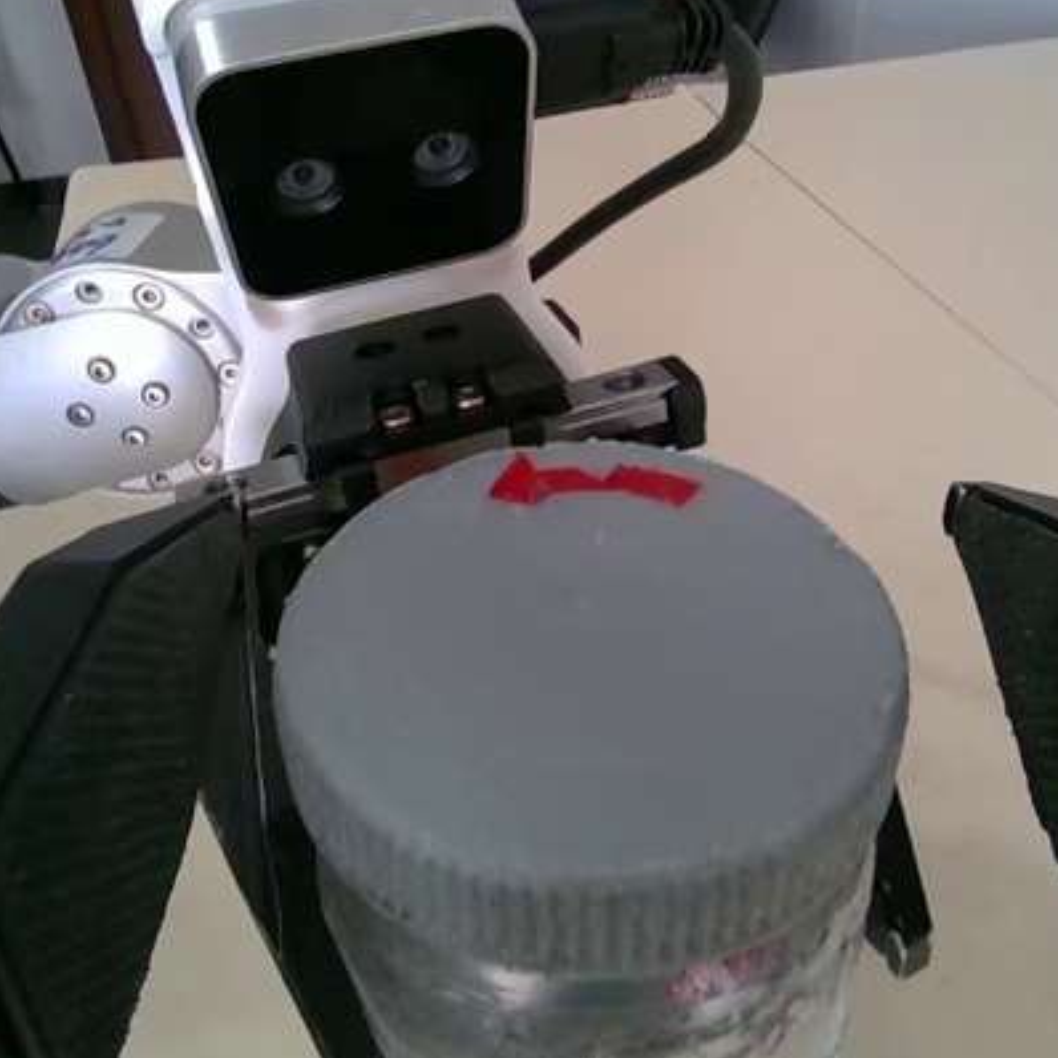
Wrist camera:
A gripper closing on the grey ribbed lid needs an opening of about 4 centimeters.
